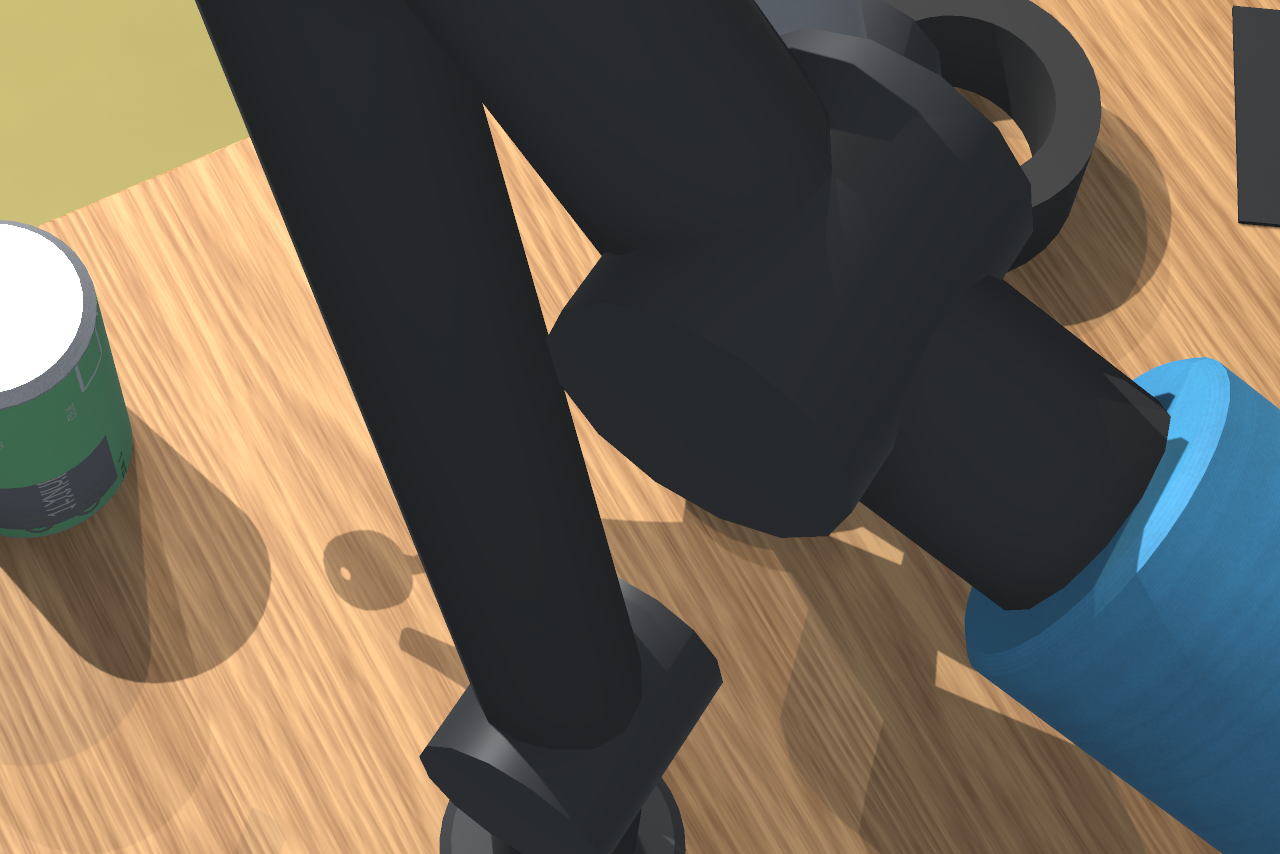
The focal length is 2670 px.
I want to know how far the spot at pixel (444, 827) is from the camera.
(a) 35.7 inches
(b) 8.0 inches
(c) 16.8 inches
(a) 35.7 inches
Please tell me the depth of the spot at pixel (508, 170) as seen from the camera.
(a) 19.1 inches
(b) 28.2 inches
(c) 41.8 inches
(c) 41.8 inches
Please tell me the depth of the spot at pixel (25, 248) as seen from the camera.
(a) 35.8 inches
(b) 19.2 inches
(a) 35.8 inches
